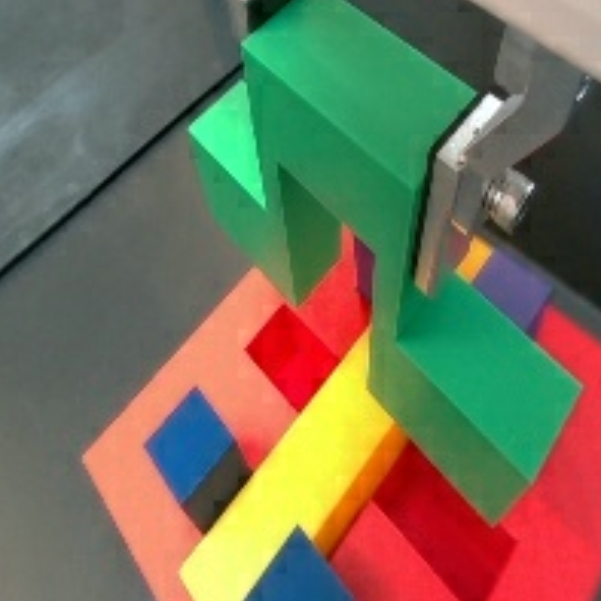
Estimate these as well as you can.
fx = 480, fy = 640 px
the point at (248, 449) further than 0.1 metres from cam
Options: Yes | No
Yes
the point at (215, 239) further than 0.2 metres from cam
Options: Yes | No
Yes
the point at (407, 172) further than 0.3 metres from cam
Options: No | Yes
No
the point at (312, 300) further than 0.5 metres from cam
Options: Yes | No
No
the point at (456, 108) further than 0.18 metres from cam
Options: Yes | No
No
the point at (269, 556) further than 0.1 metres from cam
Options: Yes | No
Yes
